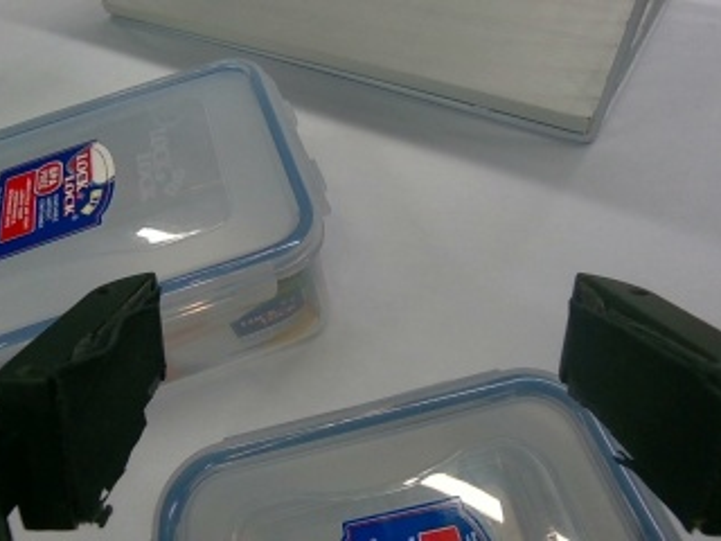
Query: Range to the surface at (451, 447)?
A. 124 mm
B. 185 mm
Result: B
Query: the lid at pixel (417, 467) further from lens than the surface at (674, 343)
A. Yes
B. No
Result: A
Query: Let me know the depth of the surface at (199, 456).
A. 104 mm
B. 188 mm
Result: B
Query: What depth does the camera see the surface at (300, 508) at?
A. 176 mm
B. 91 mm
Result: A
Query: Need depth of the surface at (555, 170) from the camera.
A. 258 mm
B. 122 mm
C. 57 mm
Result: A
